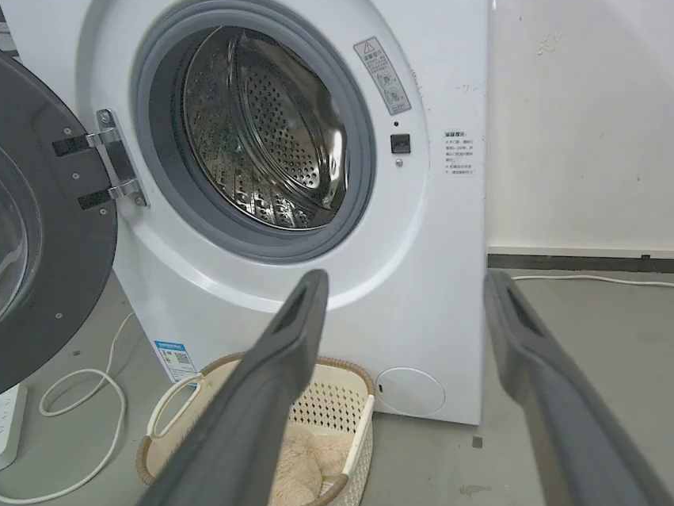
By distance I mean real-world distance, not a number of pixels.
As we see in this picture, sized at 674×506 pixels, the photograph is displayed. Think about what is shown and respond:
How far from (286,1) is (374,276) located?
33.5cm

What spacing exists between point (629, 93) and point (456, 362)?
691mm

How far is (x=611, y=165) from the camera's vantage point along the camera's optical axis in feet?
2.65

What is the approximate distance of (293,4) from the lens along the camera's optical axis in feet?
1.37

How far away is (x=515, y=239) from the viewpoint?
974mm

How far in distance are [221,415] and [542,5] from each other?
948mm

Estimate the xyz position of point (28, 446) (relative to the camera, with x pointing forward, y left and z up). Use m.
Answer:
(0.799, 0.586, -0.370)

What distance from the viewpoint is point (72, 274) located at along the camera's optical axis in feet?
1.89

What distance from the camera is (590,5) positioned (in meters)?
0.70

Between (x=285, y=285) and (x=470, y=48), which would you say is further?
(x=285, y=285)

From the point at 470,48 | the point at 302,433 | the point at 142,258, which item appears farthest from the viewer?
the point at 142,258

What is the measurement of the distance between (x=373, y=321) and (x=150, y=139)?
0.40 metres

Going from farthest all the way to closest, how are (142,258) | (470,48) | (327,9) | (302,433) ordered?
1. (142,258)
2. (302,433)
3. (327,9)
4. (470,48)

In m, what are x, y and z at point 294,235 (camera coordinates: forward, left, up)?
(0.599, 0.062, 0.027)

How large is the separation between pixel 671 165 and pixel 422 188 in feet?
2.37

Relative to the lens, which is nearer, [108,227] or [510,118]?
[108,227]

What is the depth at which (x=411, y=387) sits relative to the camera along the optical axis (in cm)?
60.6

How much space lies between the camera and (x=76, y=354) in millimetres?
1049

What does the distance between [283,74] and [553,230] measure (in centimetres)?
72.9

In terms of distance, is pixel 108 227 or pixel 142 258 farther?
pixel 142 258

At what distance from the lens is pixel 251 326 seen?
65.7 centimetres

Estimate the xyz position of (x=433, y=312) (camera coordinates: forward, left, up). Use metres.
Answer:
(0.519, -0.132, -0.081)

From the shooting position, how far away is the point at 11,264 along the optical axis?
0.53 meters
